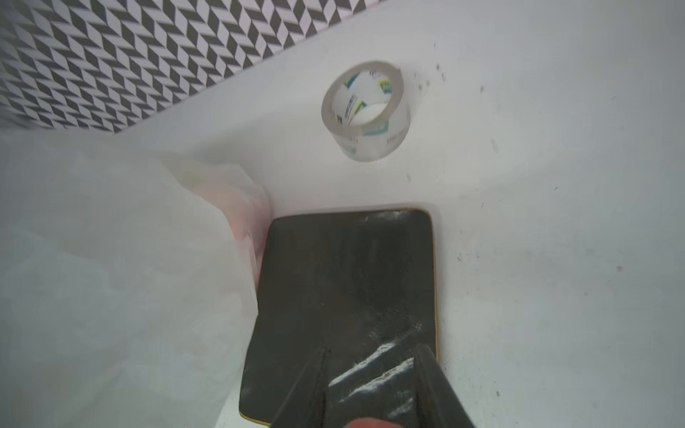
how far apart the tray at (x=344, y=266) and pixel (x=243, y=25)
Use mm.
They're about 456 millimeters apart.
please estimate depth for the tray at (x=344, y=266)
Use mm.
The camera is 252 millimeters from the tray at (x=344, y=266).
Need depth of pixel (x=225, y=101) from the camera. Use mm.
The camera is 450 millimeters from pixel (x=225, y=101).
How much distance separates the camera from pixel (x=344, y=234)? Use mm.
Close to 263 millimeters.
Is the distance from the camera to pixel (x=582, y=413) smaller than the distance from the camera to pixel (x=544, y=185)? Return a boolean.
true
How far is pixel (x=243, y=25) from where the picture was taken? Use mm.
I'd say 434 millimeters.
